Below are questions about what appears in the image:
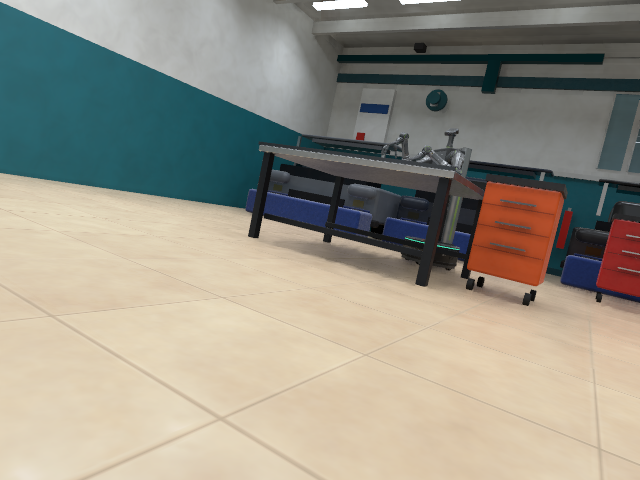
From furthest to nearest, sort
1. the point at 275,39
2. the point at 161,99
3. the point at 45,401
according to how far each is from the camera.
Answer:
1. the point at 275,39
2. the point at 161,99
3. the point at 45,401

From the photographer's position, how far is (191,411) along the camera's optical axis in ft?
2.559

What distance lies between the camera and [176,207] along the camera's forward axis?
17.649ft

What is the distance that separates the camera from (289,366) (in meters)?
1.081

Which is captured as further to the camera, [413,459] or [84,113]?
[84,113]

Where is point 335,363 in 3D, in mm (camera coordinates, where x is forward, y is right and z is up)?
(1167, 42, -334)

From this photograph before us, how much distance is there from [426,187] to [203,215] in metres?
2.581

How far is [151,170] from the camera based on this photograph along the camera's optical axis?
6.718m

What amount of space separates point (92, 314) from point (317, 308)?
83.5 centimetres

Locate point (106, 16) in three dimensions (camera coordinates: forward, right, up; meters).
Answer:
(5.661, -2.799, 2.930)

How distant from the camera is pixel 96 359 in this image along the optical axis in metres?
0.904

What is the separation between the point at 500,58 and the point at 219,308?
8678 millimetres

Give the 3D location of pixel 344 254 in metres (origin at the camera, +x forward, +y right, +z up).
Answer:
(3.974, 0.225, -0.133)

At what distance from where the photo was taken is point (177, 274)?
5.962ft

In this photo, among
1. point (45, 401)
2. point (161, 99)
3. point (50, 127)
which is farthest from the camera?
point (161, 99)

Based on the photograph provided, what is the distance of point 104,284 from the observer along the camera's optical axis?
145.4cm

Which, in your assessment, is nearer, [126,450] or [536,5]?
[126,450]

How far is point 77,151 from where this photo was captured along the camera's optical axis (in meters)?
5.727

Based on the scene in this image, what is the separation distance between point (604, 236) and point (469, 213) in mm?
1737

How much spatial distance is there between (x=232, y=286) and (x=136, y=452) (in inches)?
46.43

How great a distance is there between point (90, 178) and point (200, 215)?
213.4 cm

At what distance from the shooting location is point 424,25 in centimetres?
791.3
